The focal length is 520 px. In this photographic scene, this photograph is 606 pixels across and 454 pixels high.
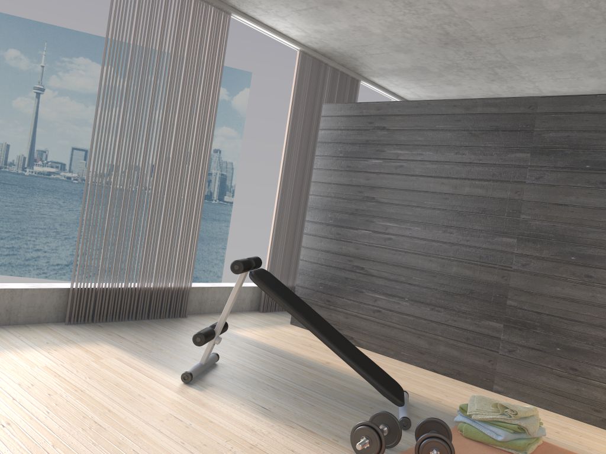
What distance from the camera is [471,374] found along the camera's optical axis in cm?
388

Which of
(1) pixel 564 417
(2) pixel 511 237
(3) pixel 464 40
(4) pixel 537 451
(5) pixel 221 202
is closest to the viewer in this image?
(4) pixel 537 451

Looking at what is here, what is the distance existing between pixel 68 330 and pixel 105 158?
4.18ft

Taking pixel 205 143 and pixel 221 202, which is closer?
pixel 205 143

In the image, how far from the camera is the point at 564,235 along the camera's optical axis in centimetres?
355

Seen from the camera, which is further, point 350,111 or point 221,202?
point 221,202

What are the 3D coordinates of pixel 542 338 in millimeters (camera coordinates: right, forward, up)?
(1636, 3587, -763)

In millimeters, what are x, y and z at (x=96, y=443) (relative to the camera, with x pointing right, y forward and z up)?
(-851, 2159, -892)

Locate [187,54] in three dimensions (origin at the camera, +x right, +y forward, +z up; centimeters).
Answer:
(-96, 435, 143)

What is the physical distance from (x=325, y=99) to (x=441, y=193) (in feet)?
6.98

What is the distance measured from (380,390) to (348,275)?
1.84m

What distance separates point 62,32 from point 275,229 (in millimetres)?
30584

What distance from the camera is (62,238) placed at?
31.1 m

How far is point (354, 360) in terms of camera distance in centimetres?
295

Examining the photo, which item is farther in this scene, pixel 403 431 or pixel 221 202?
pixel 221 202

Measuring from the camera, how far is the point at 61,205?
31.0 metres

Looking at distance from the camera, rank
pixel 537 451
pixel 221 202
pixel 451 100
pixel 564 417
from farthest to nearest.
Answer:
pixel 221 202, pixel 451 100, pixel 564 417, pixel 537 451

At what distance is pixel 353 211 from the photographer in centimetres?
469

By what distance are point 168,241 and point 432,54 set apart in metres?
3.03

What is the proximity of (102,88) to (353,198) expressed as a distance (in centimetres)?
3038

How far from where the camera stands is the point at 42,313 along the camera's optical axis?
380cm

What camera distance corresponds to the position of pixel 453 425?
2976mm

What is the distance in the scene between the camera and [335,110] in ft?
16.1
